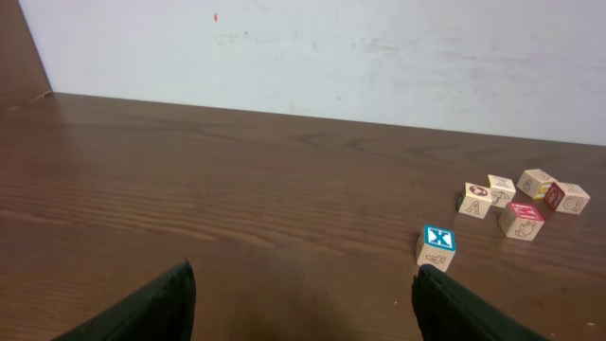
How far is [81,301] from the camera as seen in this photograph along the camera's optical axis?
0.832 ft

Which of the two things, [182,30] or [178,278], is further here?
[182,30]

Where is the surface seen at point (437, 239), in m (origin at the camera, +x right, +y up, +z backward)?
(0.131, -0.067, -0.302)

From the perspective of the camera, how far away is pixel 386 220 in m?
0.37

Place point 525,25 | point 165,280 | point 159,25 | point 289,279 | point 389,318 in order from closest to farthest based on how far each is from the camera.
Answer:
point 165,280
point 389,318
point 289,279
point 525,25
point 159,25

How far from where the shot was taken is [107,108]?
58.3 centimetres

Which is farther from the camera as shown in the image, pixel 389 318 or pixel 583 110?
pixel 583 110

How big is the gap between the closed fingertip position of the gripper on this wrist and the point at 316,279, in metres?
0.21

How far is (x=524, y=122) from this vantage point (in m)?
0.58

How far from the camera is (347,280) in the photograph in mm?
292

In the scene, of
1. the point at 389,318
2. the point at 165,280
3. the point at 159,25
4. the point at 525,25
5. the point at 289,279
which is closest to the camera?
the point at 165,280

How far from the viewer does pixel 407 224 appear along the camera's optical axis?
1.200 ft

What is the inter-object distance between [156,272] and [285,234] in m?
0.13

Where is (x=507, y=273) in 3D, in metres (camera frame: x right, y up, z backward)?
(0.207, -0.104, -0.312)

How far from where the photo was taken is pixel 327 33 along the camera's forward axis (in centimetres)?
52.9

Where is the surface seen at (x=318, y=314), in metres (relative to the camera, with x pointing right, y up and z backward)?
(0.012, -0.121, -0.261)

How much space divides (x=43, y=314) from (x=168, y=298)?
0.25 metres

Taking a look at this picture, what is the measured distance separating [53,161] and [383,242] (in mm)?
455

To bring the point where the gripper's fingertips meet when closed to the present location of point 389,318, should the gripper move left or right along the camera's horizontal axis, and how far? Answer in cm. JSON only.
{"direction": "right", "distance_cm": 7.4}

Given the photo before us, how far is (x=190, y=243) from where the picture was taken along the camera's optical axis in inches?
12.43

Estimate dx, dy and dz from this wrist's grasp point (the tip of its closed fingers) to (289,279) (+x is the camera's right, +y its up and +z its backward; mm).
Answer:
(-14, -68, -193)

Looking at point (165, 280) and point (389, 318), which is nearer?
point (165, 280)

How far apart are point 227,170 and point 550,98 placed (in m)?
0.58

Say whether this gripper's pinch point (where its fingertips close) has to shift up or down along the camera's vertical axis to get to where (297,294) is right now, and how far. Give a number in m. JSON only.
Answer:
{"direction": "down", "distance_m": 0.077}

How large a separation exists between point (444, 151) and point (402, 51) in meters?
0.19

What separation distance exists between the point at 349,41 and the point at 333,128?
0.505 ft

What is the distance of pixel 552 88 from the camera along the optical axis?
0.54 m
